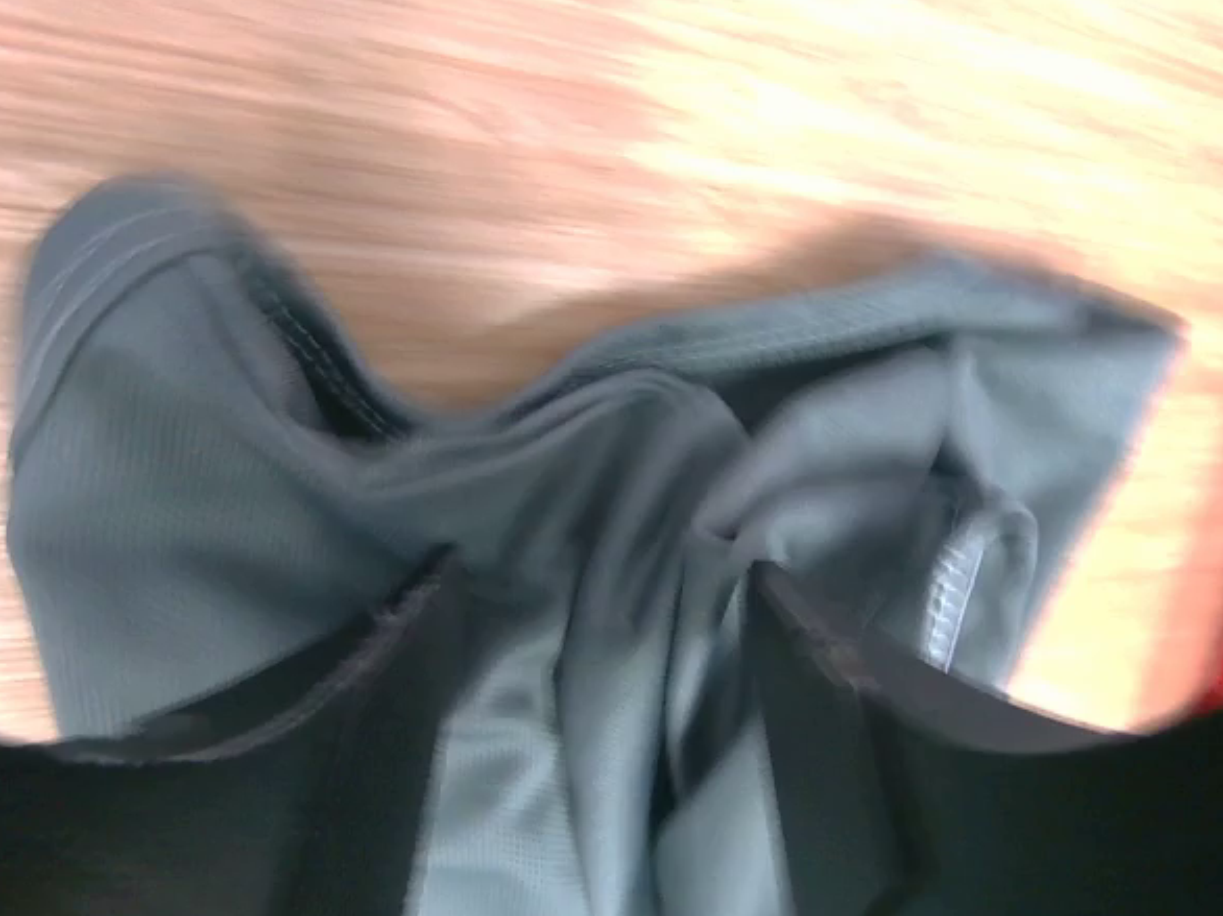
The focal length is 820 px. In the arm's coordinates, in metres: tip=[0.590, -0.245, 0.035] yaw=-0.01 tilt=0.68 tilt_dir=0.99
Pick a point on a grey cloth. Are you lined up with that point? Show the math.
Grey cloth: at (904, 437)
Where the gripper would land if lowered vertically: (607, 563)
Offset right in the image ≈ 0.061 m
Offset up in the image ≈ 0.019 m
Image right, in the arm's axes = (cos(yaw), sin(yaw)) = (cos(-0.01), sin(-0.01)) = (1.000, -0.010)
Image up, in the arm's axes = (-sin(yaw), cos(yaw)) = (0.010, 1.000)
Move = offset right · image right + offset up · image up = 0.061 · (1.000, -0.010) + 0.019 · (0.010, 1.000) = (0.061, 0.018) m
Target = tip + move = (0.590, -0.245) + (0.061, 0.018) = (0.651, -0.227) m
Length of the move = √(0.061² + 0.018²) = 0.064 m
Lined up (within 0.02 m)? 0.064 ≥ 0.02, so no
